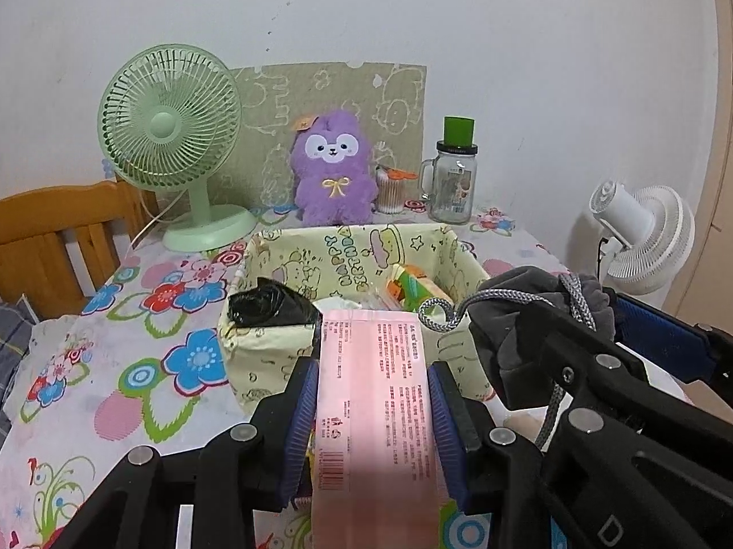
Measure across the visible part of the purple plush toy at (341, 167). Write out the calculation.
True size ≈ 13.6 cm
Edges: (294, 173), (372, 164)
Size in pixels = √((372 − 294)² + (173 − 164)²) = 79 px
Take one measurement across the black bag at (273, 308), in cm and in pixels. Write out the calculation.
True size ≈ 2.9 cm
Edges: (272, 280), (274, 326)
Size in pixels = √((274 − 272)² + (326 − 280)²) = 46 px
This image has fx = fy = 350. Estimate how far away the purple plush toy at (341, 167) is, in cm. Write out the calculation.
Depth = focal length × true size / size in pixels = 350 × 13.6 / 79 = 60.3 cm
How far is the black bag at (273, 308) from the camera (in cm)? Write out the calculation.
Depth = focal length × true size / size in pixels = 350 × 2.9 / 46 = 22.1 cm
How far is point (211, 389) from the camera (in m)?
0.280
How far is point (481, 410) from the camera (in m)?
0.090
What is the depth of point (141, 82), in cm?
33.9
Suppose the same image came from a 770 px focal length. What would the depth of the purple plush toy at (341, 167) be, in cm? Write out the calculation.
Depth = focal length × true size / size in pixels = 770 × 13.6 / 79 = 132.6 cm
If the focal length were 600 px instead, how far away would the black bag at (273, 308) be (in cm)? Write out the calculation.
Depth = focal length × true size / size in pixels = 600 × 2.9 / 46 = 37.8 cm
